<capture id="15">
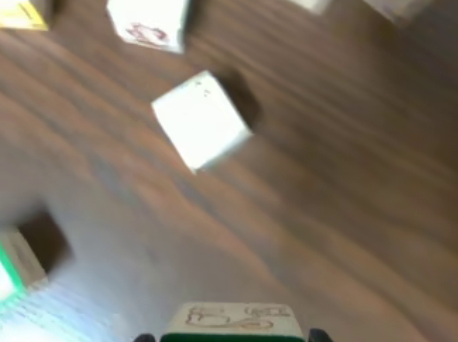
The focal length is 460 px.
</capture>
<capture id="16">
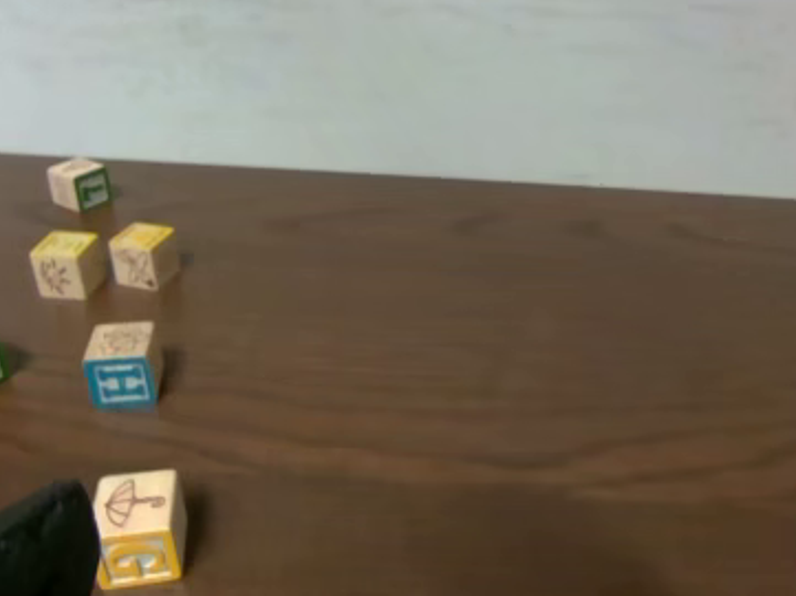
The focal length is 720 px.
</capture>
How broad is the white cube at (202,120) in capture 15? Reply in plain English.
Around 32 mm, I'd say.
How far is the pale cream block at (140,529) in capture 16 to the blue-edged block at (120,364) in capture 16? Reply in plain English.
They're about 108 mm apart.
